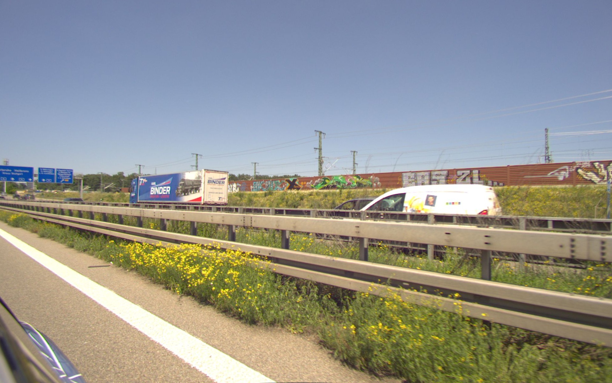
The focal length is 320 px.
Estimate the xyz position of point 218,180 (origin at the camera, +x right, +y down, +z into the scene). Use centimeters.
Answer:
(-678, -78, 2603)

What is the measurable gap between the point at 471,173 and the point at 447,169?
2.46 metres

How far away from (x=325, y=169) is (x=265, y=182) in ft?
42.8

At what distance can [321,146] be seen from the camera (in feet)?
195

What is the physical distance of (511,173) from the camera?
3143 cm

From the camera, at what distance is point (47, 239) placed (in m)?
11.0

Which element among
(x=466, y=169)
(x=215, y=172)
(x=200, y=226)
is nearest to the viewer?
(x=200, y=226)

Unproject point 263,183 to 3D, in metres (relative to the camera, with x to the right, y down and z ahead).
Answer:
(-6.72, -1.27, 55.87)

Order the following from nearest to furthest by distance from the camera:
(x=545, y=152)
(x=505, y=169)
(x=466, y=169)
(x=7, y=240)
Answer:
(x=7, y=240), (x=505, y=169), (x=466, y=169), (x=545, y=152)

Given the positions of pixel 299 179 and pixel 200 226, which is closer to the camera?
pixel 200 226

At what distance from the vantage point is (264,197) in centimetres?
5230

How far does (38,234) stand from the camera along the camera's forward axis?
11523 mm

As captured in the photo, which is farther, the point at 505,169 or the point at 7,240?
the point at 505,169

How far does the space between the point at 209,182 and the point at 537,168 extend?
30245 mm

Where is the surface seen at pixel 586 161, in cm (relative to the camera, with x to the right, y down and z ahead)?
(2492, -245, 2776)

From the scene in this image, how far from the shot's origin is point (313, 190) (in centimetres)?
4811

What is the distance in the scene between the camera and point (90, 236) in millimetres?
9867

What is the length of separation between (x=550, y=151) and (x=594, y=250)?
210 ft

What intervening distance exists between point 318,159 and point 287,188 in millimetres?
10727

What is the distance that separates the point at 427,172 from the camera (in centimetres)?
3687

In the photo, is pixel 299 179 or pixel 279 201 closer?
pixel 279 201

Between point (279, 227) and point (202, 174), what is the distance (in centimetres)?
1197

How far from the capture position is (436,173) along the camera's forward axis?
36.2 meters
